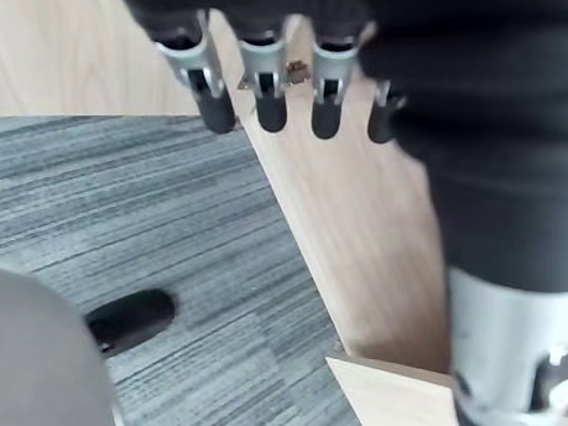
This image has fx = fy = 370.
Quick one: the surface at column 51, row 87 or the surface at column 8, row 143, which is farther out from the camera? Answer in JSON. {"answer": "surface at column 8, row 143"}
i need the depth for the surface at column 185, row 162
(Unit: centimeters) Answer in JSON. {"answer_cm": 62.8}
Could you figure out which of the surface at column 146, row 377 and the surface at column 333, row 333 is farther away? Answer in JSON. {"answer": "surface at column 333, row 333"}
